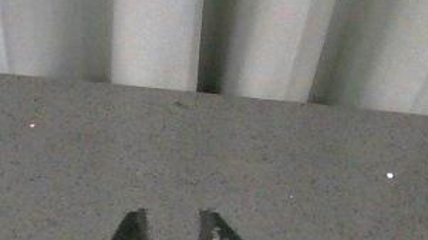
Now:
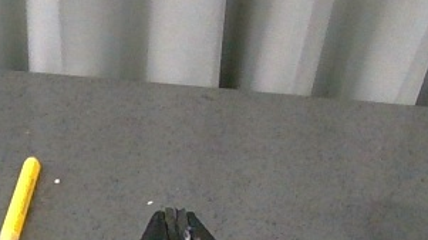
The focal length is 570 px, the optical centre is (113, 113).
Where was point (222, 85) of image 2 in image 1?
[201, 89]
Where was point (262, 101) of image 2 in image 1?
[247, 110]
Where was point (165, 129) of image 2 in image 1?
[125, 150]
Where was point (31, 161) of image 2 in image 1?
out of view
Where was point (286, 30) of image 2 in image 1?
[278, 25]
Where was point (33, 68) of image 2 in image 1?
out of view
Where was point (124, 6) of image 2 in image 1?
out of view
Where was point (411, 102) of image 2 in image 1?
out of view
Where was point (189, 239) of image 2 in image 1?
on the gripper
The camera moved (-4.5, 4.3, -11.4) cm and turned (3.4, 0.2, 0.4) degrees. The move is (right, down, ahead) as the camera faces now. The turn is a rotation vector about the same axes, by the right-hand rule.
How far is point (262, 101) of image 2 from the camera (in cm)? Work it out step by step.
Same point in image 1: (247, 110)
Lens distortion: small
Corrected for the turn = (247, 110) rotated by (-3.4, -0.2, -0.4) degrees = (245, 143)
Parallax in y = 143 - 101 = 42 px
Pixels from centre = 143 - 113 = 30 px
Depth = (focal length * move down - pixels from centre * move ahead) / parallax = (570 * 4.3 - 30 * (-11.4)) / 42 = (2451 - (-342)) / 42 = 2793 / 42 = 66.5 cm
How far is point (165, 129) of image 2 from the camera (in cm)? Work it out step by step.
Same point in image 1: (125, 150)
Lens distortion: small
Corrected for the turn = (125, 150) rotated by (-3.4, -0.2, -0.4) degrees = (123, 184)
Parallax in y = 184 - 129 = 55 px
Pixels from centre = 184 - 113 = 71 px
Depth = (focal length * move down - pixels from centre * move ahead) / parallax = (570 * 4.3 - 71 * (-11.4)) / 55 = (2451 - (-809.4)) / 55 = 3260.4 / 55 = 59.3 cm
